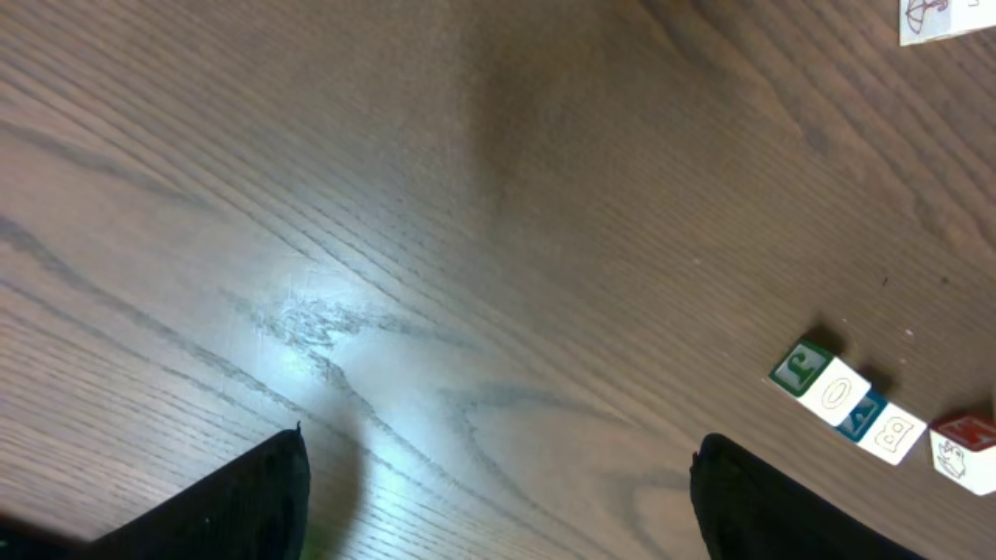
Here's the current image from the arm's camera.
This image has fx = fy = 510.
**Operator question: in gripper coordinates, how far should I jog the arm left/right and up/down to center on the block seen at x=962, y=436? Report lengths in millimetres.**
278 to the right, then 145 down

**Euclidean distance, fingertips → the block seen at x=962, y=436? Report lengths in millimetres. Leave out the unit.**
352

